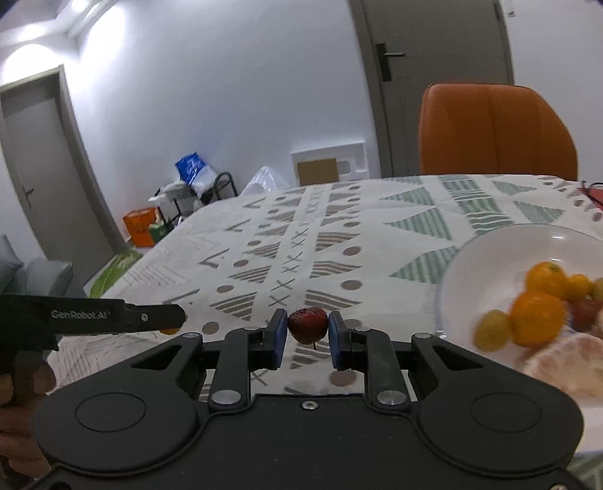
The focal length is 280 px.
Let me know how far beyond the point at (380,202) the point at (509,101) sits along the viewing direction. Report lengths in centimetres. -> Something like 14.7 cm.
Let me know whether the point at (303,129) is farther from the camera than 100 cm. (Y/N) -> Y.
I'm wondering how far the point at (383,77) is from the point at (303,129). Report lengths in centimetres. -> Close to 56.6 cm.
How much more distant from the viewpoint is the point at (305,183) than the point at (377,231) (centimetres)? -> Depth difference is 140.2 cm.
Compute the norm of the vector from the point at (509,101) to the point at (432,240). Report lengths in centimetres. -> Just about 59.7 cm.
